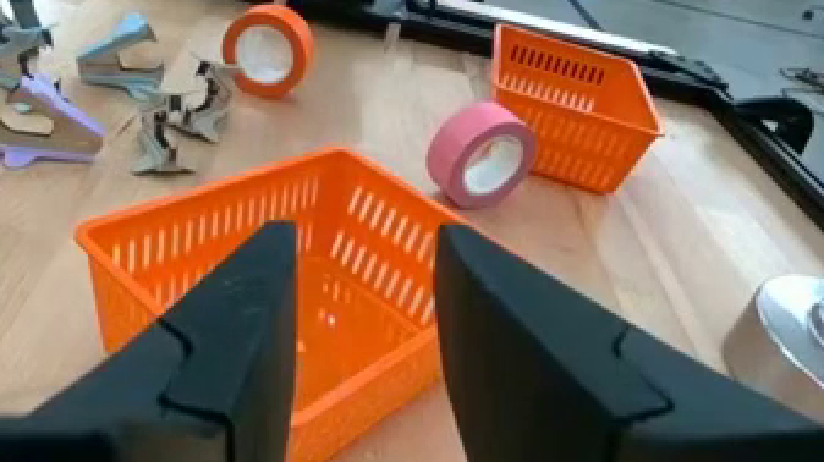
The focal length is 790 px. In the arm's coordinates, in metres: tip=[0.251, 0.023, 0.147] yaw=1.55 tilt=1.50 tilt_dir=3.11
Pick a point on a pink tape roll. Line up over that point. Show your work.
Pink tape roll: pixel (485, 143)
Where the gripper would land: below the image
Error right in the image ~ 0.117 m
Error up in the image ~ 0.316 m
Image right, in the arm's axes = (cos(yaw), sin(yaw)) = (cos(1.55), sin(1.55)) = (0.021, 1.000)
Image up, in the arm's axes = (-sin(yaw), cos(yaw)) = (-1.000, 0.021)
Move = error right * image right + error up * image up = 0.117 * (0.021, 1.000) + 0.316 * (-1.000, 0.021) = (-0.314, 0.124) m
Target = tip + move = (0.251, 0.023) + (-0.314, 0.124) = (-0.063, 0.147) m
Distance to move = sqrt((-0.314)**2 + 0.124**2) = 0.338 m
Lined up before moving (within 0.02 m)? 0.338 >= 0.02, so no
